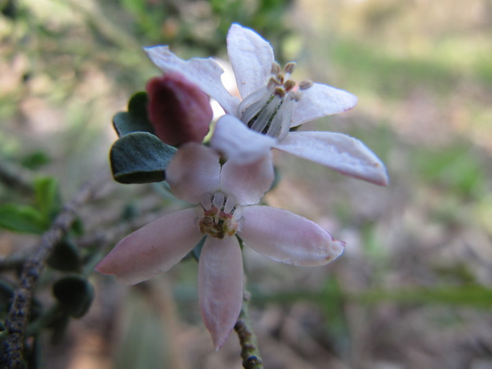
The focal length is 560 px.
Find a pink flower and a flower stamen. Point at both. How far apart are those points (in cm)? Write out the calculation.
Pink flower: pixel (219, 231), depth ≈ 4.2 cm
Flower stamen: pixel (273, 103), depth ≈ 4.6 cm
Offset in the image plane ≈ 1.1 cm
Depth offset = 4.6 − 4.2 = 0.4 cm
Straight-line distance = √(offset in the image plane² + depth offset²) = √(1.1² + 0.4²) = 1.2 cm
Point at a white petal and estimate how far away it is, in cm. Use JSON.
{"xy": [336, 154], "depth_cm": 3.9}
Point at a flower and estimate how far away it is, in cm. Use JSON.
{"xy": [272, 109], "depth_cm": 4.5}
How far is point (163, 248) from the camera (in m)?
0.04
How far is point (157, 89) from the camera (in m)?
0.04
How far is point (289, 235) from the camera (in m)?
0.04
